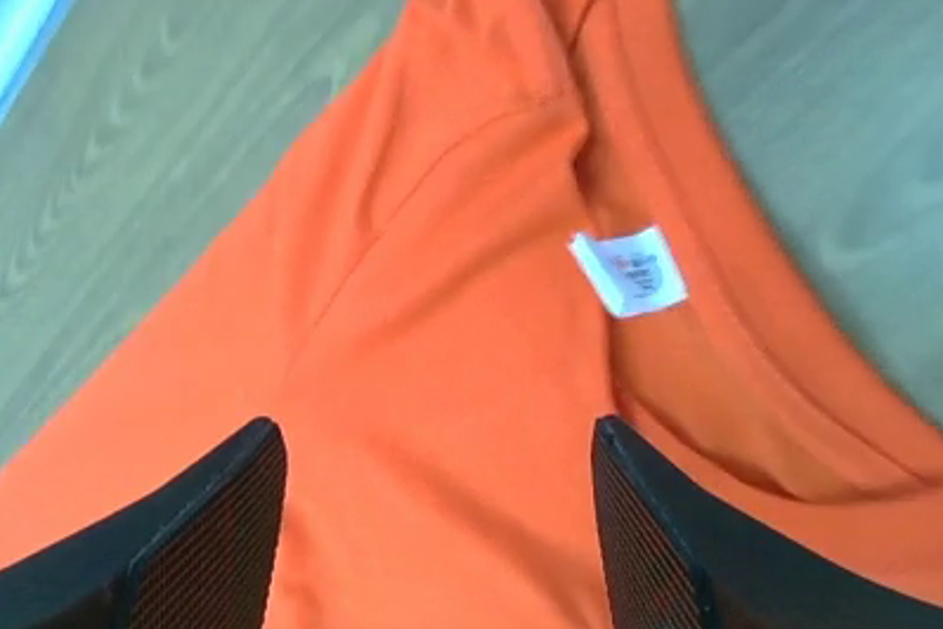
Are the gripper and the small white neck label aligned to within 0.04 m? No.
Need the left-right offset of the orange t-shirt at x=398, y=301 wrt the fingertips. Tell me briefly. I'd say 0.017 m left.
If the gripper moves 0.2 m in the direction it points, is it still short of the small white neck label, or not? No.
How far ahead along the tool axis is the orange t-shirt from the TCP? Tell me briefly. Roughly 0.123 m.
